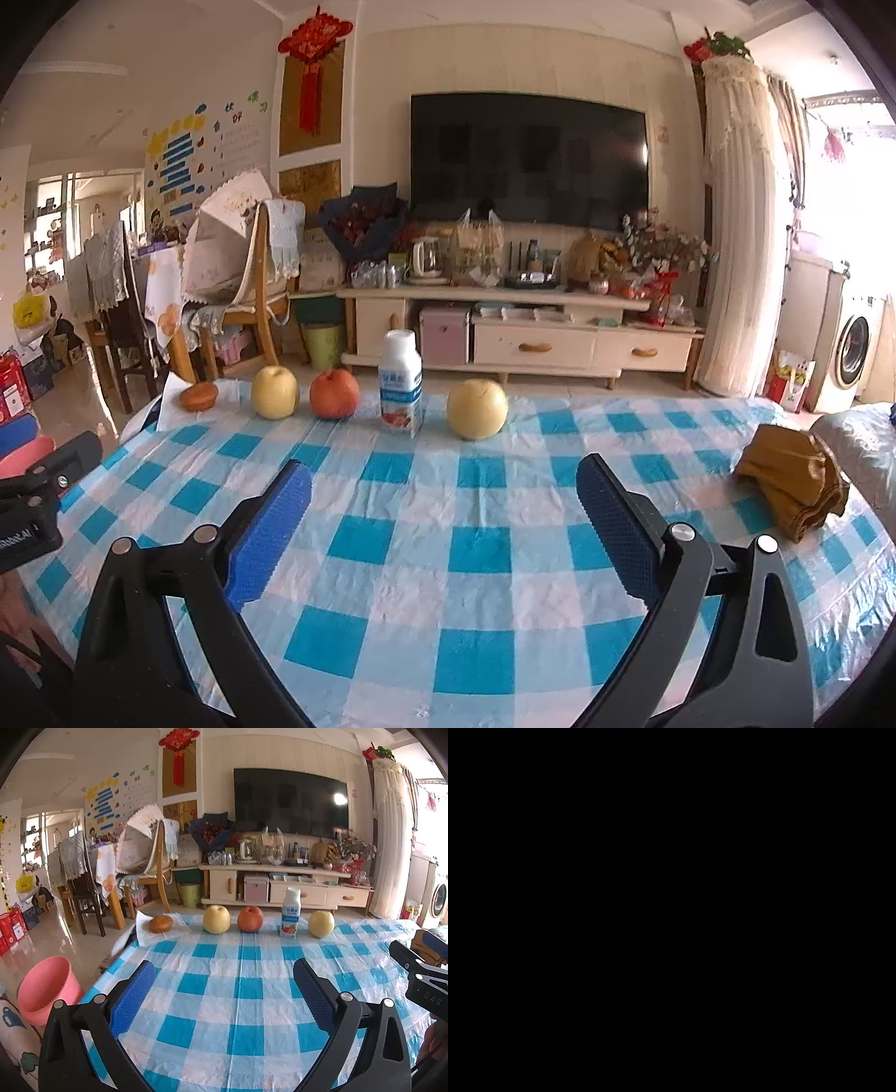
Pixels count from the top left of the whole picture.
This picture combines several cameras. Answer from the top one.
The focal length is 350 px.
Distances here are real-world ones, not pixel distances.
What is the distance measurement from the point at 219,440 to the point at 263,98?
214.9 cm

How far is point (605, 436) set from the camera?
0.43 meters

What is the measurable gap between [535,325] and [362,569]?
131.0 cm

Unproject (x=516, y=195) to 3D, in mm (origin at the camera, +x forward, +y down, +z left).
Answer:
(1464, -813, -349)

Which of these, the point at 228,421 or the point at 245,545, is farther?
the point at 228,421

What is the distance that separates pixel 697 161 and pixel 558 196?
0.90 meters

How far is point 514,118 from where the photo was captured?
1.31m

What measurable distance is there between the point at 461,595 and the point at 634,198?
179.3 cm

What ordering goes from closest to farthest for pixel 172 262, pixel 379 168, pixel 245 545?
pixel 245 545 < pixel 172 262 < pixel 379 168

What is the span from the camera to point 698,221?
1.35 metres

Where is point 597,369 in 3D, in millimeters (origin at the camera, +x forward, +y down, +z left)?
(1457, 11, -708)

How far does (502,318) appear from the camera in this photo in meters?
1.47

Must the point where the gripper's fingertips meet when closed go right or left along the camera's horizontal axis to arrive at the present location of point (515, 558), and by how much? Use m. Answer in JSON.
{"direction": "right", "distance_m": 0.062}

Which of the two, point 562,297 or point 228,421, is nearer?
point 228,421

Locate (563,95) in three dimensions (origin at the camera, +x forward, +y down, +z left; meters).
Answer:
(1.250, -1.362, -0.607)

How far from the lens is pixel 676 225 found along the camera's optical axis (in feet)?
4.58

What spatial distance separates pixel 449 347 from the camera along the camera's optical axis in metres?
1.48

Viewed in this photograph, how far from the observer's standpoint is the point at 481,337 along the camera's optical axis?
4.815ft

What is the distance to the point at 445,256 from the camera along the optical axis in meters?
1.49

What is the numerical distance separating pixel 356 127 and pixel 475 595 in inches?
76.50

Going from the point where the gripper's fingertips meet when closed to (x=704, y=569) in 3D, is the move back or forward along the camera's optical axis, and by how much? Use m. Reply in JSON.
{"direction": "back", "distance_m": 0.080}

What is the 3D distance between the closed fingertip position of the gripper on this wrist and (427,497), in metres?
0.23

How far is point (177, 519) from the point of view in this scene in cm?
26.5

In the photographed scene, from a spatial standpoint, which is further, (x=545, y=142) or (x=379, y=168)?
(x=379, y=168)

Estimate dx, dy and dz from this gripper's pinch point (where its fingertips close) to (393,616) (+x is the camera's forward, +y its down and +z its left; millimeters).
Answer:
(80, 154, 39)

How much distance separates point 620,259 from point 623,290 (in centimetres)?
20.0

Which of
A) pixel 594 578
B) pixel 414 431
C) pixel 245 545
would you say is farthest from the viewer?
pixel 414 431
